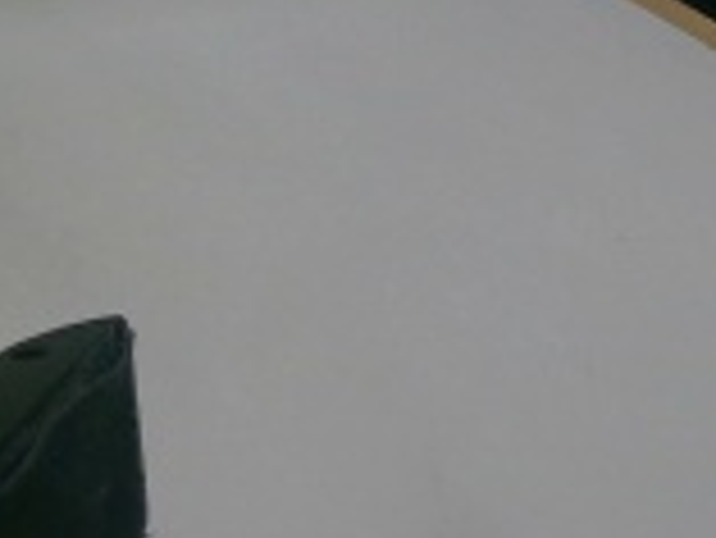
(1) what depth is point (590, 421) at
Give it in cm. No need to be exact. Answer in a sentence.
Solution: Seen from the camera, point (590, 421) lies at a depth of 24 cm.
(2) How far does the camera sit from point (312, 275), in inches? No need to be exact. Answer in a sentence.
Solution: Seen from the camera, point (312, 275) lies at a depth of 10 in.
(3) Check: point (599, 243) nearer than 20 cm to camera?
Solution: no
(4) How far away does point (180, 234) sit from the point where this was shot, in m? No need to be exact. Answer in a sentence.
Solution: Relative to the camera, point (180, 234) sits at a depth of 0.26 m.
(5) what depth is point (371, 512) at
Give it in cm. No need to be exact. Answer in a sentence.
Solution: Point (371, 512) sits 20 cm from the camera.
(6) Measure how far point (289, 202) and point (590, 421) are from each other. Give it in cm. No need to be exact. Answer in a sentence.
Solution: Point (289, 202) and point (590, 421) are 10 cm apart.
